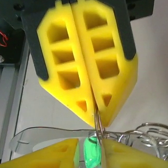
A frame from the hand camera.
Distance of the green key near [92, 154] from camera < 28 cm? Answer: yes
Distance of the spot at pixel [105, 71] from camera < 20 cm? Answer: yes
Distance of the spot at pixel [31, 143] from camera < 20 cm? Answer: no
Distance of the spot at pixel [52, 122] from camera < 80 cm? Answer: yes
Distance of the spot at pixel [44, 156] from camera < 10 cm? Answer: yes
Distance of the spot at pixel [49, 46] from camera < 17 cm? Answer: yes
